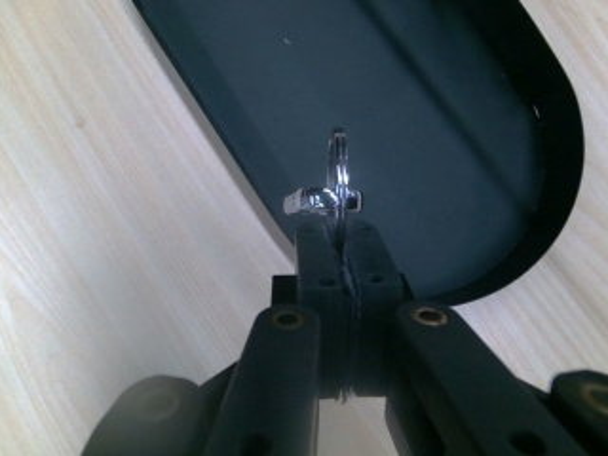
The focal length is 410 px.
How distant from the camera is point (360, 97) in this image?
225mm

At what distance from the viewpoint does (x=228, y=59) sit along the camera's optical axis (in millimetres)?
224

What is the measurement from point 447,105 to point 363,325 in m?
0.179

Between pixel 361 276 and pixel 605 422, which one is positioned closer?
pixel 605 422

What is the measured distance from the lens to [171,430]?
0.169ft

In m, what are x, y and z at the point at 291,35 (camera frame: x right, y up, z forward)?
(-0.007, 0.106, 0.225)

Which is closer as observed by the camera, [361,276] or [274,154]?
[361,276]

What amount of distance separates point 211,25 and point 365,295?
0.654ft

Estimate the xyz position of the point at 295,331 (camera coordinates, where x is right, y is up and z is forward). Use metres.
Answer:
(-0.001, -0.018, 0.070)

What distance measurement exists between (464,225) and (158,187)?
0.543 feet

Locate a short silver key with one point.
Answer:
(331, 179)

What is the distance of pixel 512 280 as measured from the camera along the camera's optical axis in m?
0.195

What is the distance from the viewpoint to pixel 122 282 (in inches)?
8.55

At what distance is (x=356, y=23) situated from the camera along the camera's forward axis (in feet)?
0.741

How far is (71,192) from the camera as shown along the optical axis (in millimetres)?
219

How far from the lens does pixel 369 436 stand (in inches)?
8.55

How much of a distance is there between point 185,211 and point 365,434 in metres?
0.151
